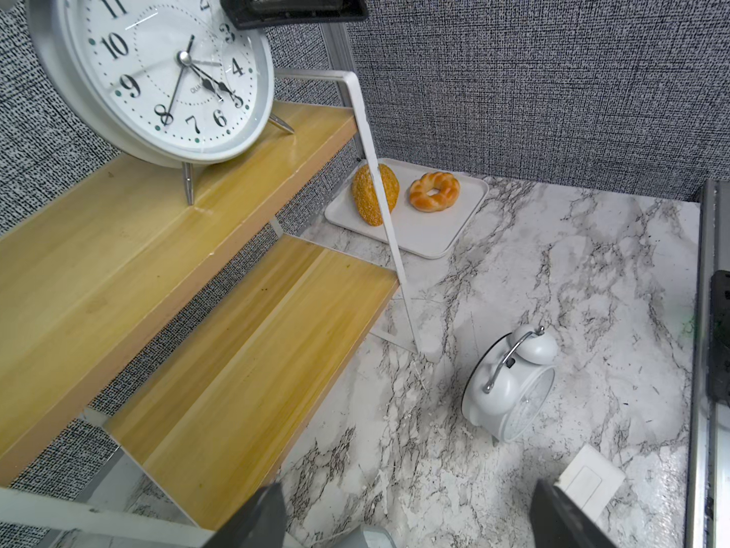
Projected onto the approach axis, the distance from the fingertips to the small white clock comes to 0.16 m.
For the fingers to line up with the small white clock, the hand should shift 0.14 m to the left.
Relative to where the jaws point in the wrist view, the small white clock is 0.11 m up.
